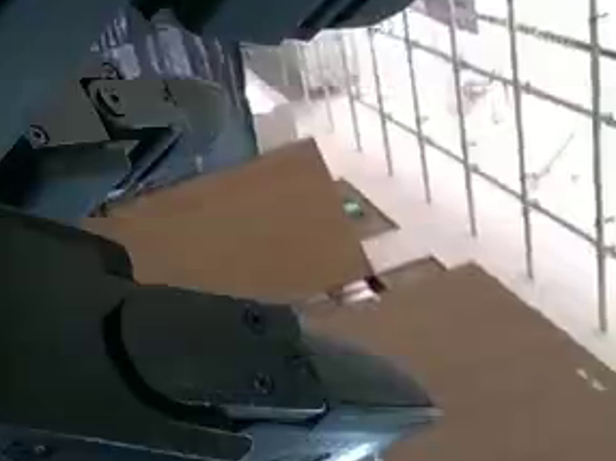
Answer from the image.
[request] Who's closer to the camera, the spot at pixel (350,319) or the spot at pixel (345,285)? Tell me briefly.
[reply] Closer: the spot at pixel (350,319)
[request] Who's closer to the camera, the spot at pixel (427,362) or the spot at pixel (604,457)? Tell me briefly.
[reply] Closer: the spot at pixel (604,457)
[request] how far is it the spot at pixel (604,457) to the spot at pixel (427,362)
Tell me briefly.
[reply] About 0.70 metres.
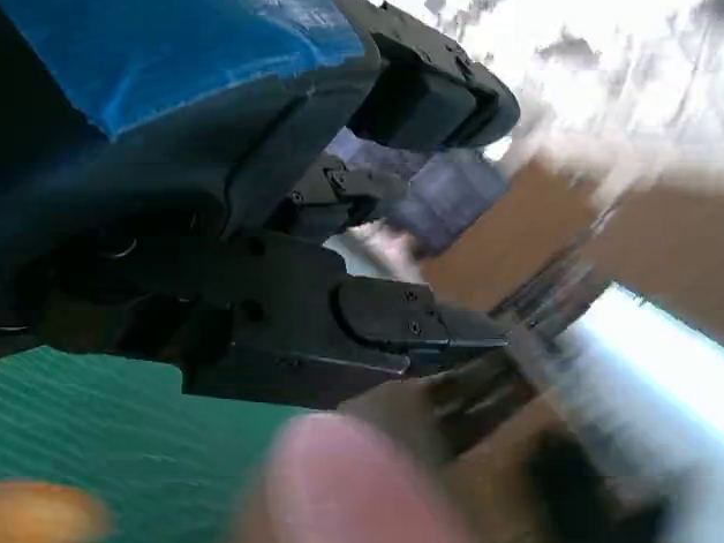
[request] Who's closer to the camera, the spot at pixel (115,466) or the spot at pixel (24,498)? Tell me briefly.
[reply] Closer: the spot at pixel (24,498)
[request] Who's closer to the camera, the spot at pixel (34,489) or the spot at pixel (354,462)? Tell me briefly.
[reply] Closer: the spot at pixel (34,489)
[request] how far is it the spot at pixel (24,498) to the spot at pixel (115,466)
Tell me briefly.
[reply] About 0.06 metres.
